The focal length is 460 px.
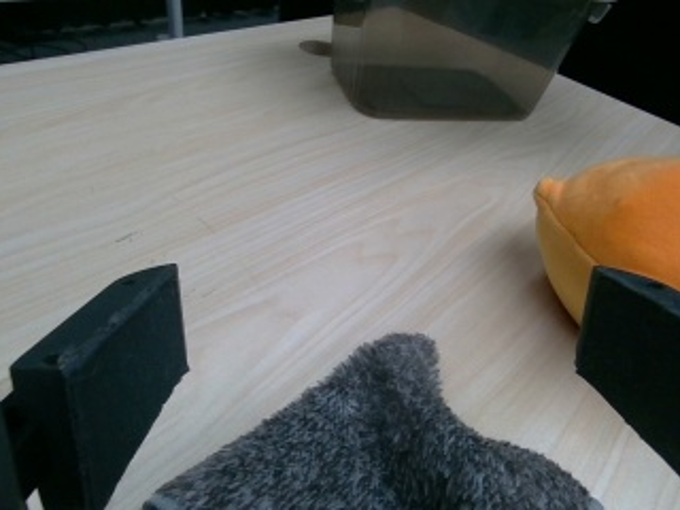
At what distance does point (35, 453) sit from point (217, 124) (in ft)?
1.153

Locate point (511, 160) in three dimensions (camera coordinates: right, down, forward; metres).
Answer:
(0.152, -0.084, 0.409)

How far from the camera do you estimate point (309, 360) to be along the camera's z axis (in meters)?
0.230

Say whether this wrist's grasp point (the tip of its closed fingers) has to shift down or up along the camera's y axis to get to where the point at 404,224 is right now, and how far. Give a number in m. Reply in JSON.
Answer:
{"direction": "up", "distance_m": 0.029}

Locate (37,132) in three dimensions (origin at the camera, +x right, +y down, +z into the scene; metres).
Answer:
(-0.219, -0.089, 0.332)

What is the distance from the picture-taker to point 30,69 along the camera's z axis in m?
0.398

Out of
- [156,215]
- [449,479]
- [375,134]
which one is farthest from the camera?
[375,134]

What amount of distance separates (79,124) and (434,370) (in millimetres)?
316

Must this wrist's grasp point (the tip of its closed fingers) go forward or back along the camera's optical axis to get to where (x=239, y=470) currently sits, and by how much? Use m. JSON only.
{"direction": "forward", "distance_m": 0.047}

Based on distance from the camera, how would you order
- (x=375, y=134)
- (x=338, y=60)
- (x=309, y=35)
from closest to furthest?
(x=375, y=134)
(x=338, y=60)
(x=309, y=35)

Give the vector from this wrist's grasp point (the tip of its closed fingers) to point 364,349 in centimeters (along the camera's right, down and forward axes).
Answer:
(0.2, 3.7, 10.3)

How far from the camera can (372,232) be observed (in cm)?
30.8

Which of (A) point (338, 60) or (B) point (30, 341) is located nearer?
(B) point (30, 341)

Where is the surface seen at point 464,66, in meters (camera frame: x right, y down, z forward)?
(0.110, -0.167, 0.408)

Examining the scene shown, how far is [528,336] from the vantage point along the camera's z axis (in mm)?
263

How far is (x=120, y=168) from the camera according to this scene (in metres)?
0.316

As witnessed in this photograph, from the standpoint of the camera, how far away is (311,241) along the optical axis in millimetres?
293

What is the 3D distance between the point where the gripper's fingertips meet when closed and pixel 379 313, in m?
0.148

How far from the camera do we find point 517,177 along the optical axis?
0.391m

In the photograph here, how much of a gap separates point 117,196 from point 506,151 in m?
0.326

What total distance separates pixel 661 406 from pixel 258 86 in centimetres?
42.7

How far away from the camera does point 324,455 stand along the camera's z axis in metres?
0.174

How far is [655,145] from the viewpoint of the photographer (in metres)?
0.482

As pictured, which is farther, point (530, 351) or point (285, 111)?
point (285, 111)

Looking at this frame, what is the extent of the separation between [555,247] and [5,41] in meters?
2.226

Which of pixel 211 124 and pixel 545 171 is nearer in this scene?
pixel 211 124

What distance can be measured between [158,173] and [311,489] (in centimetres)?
23.9
